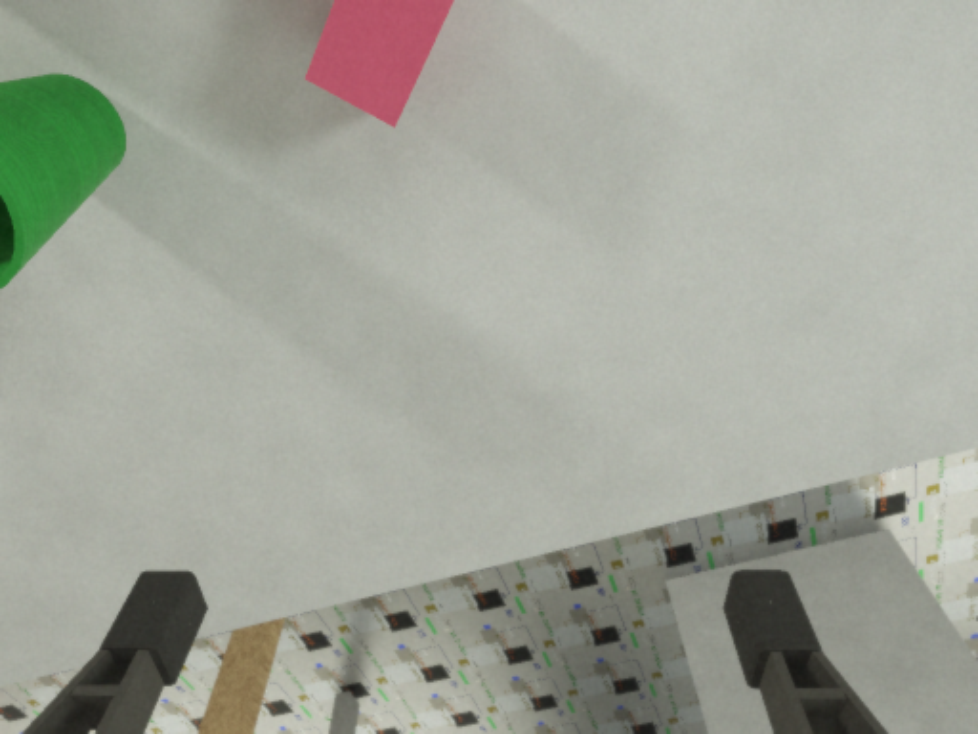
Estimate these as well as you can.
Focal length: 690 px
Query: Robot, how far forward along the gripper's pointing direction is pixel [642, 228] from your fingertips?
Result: 9.3in
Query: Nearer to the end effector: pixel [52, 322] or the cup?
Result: the cup
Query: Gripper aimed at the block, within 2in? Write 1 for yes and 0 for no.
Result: 0
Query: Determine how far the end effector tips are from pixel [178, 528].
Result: 14.9in
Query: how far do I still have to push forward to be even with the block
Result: 7.3in
